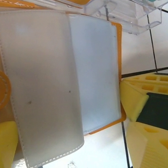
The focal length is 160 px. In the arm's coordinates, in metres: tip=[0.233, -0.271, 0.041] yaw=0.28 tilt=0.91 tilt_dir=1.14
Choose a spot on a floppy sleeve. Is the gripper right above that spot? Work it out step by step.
Floppy sleeve: at (41, 85)
Going straight down, the gripper lands at: (53, 125)
Offset right in the image ~ -0.010 m
Offset up in the image ~ 0.026 m
Image right, in the arm's axes = (cos(yaw), sin(yaw)) = (cos(0.28), sin(0.28)) = (0.961, 0.276)
Image up, in the arm's axes = (-sin(yaw), cos(yaw)) = (-0.276, 0.961)
Move = offset right * image right + offset up * image up = -0.010 * (0.961, 0.276) + 0.026 * (-0.276, 0.961) = (-0.017, 0.022) m
New position = tip + move = (0.233, -0.271) + (-0.017, 0.022) = (0.216, -0.249) m
Distance to move = sqrt((-0.017)**2 + 0.022**2) = 0.028 m
Lined up (within 0.02 m)? 0.028 >= 0.02, so no
